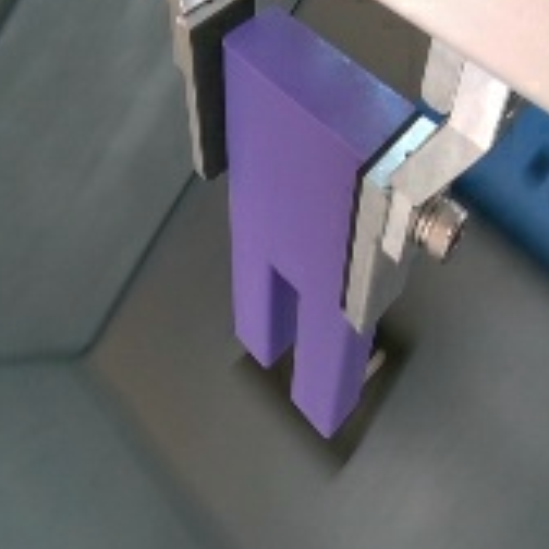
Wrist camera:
(1) Can you tell how far pixel (184, 109) is from the camera (cm)? A rough figure will do. Write numbers in words.
Solution: fifty-four centimetres
(2) Is the distance from the camera to pixel (478, 276) smaller than the distance from the camera to pixel (220, 8)?
Solution: no
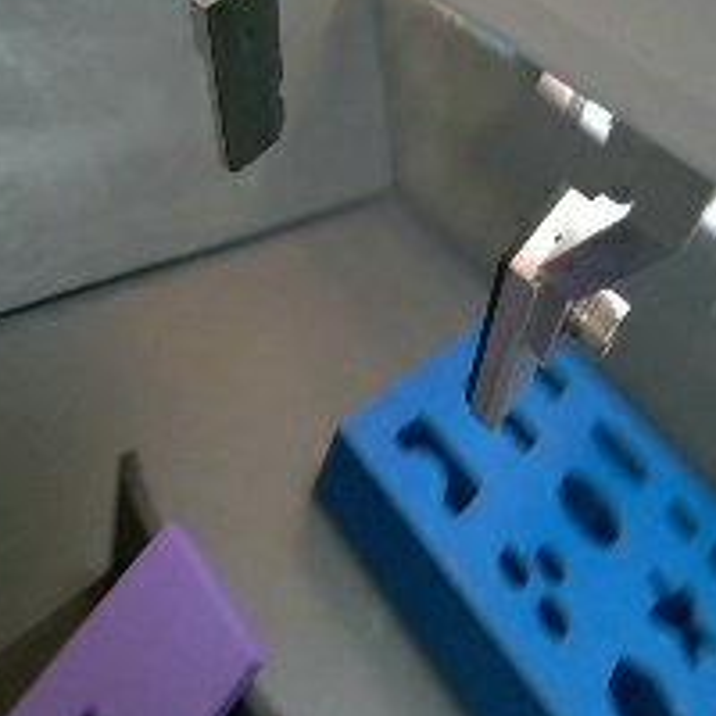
(3) Can you tell how far pixel (628, 542) is from the camera (cm)? A rough figure will do. Write numbers in words.
Solution: thirty-six centimetres
(4) Is the distance from the camera to pixel (309, 323) smaller than the distance from the camera to pixel (452, 574)?
Solution: no
